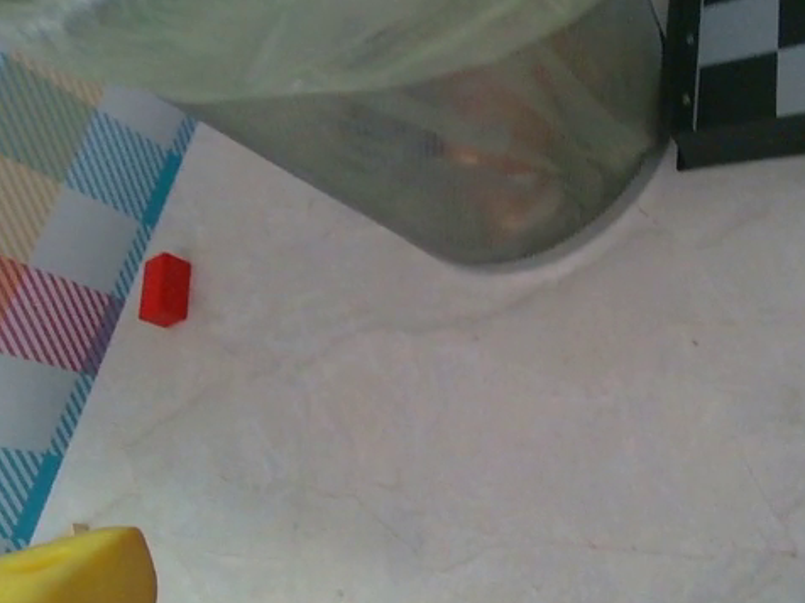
Figure out the length of the small red block at column 164, row 287. -> 6.6cm
how far is it the bin at column 445, row 156 to the small red block at column 164, row 287 -> 39.0cm
Determine whether the bin at column 445, row 156 or the small red block at column 164, row 287 is closer to the camera. -> the bin
